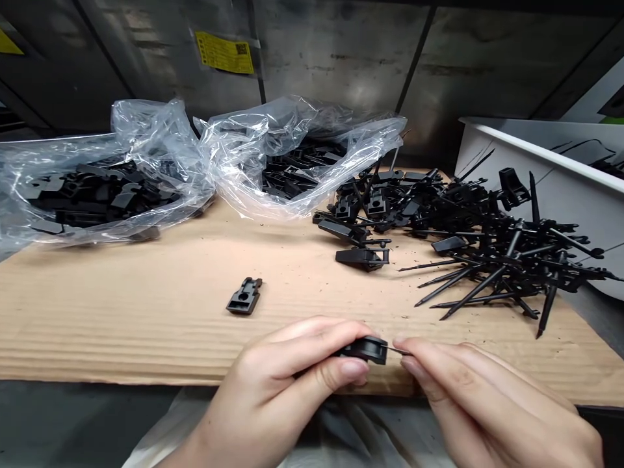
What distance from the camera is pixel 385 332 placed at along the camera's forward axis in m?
0.167

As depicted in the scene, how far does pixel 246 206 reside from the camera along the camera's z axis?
222mm

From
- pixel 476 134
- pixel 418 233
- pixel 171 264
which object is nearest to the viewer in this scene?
pixel 171 264

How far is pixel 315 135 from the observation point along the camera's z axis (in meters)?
0.406

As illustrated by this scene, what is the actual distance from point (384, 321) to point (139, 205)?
30.3 centimetres

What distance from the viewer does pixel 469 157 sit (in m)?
0.356

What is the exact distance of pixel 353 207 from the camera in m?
0.232

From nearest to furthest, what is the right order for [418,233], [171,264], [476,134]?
[171,264], [418,233], [476,134]

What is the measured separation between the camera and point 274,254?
231 millimetres

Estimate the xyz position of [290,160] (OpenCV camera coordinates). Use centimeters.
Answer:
(-3.6, -16.7, 35.5)

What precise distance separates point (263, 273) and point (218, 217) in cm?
13.2

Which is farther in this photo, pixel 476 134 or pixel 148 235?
pixel 476 134

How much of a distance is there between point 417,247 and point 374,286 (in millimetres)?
91

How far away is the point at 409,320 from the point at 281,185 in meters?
0.283

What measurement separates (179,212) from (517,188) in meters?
0.371

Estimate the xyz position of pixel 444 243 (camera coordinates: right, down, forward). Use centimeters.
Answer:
(14.7, 1.4, 22.3)

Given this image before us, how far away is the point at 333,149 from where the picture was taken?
38.1 cm

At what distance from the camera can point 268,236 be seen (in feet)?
0.828

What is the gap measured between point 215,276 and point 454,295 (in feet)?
0.767

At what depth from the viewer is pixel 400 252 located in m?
0.236

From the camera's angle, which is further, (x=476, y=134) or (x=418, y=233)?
(x=476, y=134)

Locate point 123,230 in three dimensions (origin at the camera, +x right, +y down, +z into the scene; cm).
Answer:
(-19.0, -0.5, 21.8)
